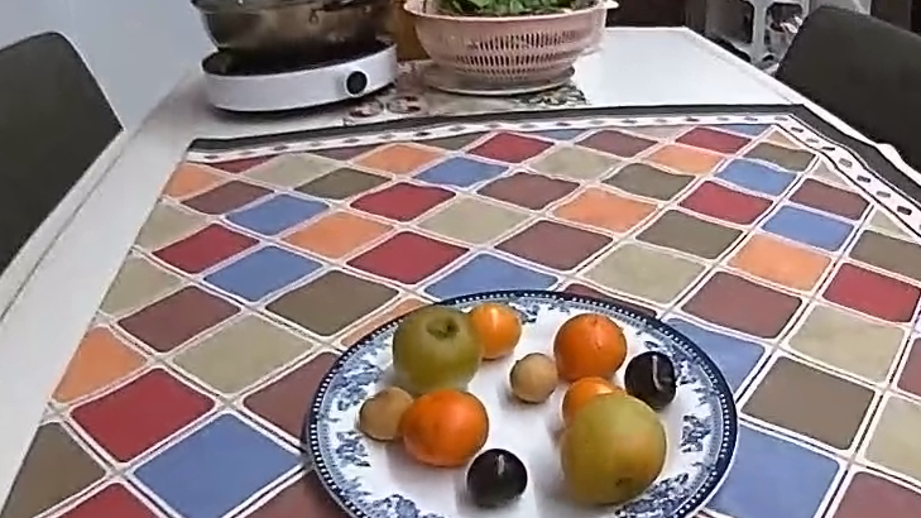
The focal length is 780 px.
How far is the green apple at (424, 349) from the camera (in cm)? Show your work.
Real span ≈ 4.5 cm
Edges: (391, 355), (479, 341)
Span in pixels = √((479 - 391)² + (355 - 341)²) = 89 px
Distance from the camera = focal length · real span / span in pixels = 780 · 4.5 / 89 = 39.4 cm
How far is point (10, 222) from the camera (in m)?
0.832
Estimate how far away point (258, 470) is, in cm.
38.1
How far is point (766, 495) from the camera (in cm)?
33.8
